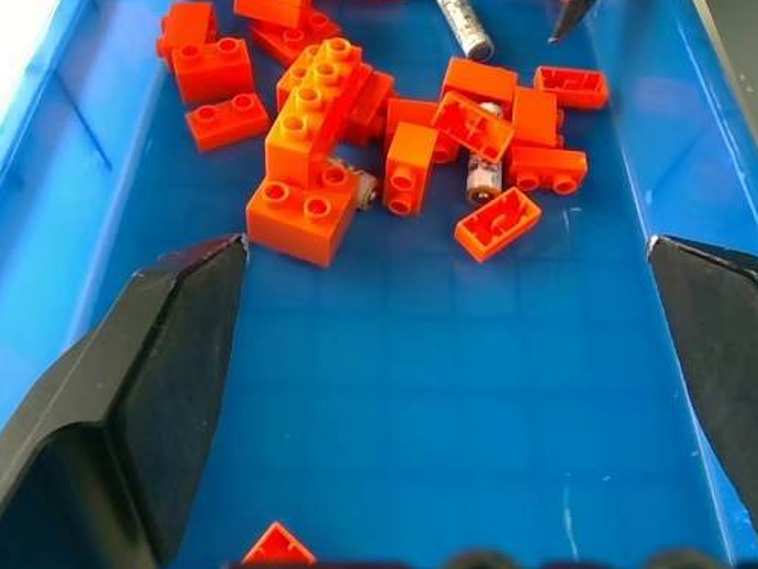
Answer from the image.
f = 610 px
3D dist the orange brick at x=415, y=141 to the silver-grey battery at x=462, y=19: 0.096 m.
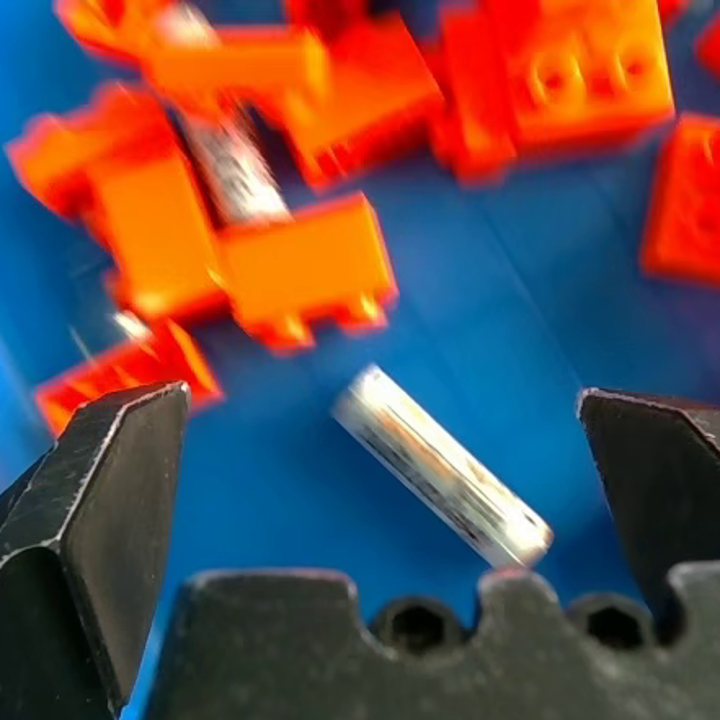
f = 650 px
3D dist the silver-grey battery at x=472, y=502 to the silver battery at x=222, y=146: 0.083 m.
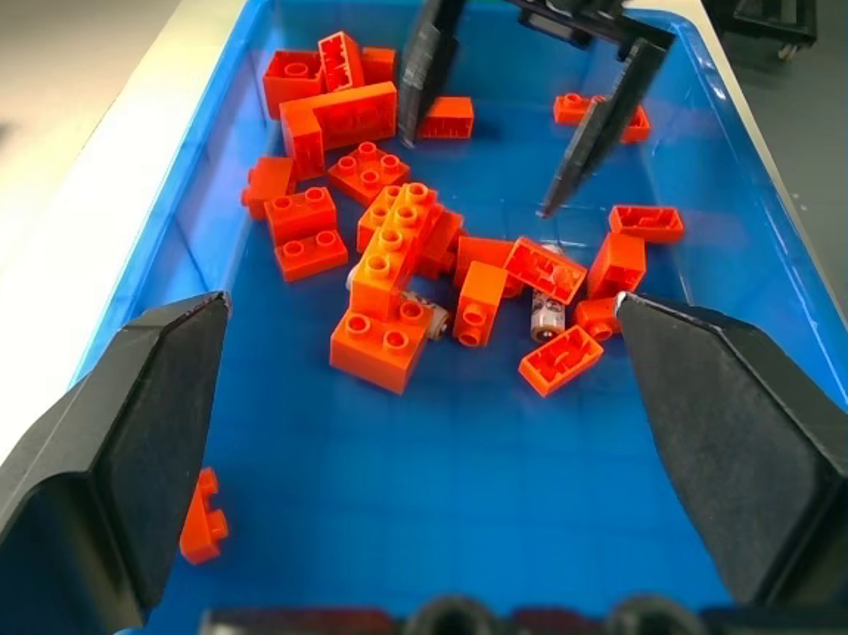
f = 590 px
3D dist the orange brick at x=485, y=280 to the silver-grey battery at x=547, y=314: 0.031 m.
